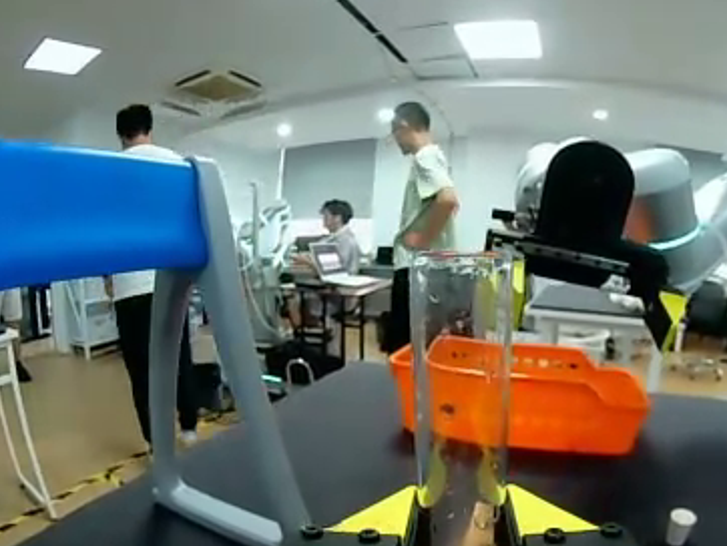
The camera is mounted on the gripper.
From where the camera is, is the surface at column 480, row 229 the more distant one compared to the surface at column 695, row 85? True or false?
true
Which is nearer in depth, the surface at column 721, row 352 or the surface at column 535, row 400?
the surface at column 535, row 400
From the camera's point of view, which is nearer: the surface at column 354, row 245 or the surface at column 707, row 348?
the surface at column 354, row 245
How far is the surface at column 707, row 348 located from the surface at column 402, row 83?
4.47 meters
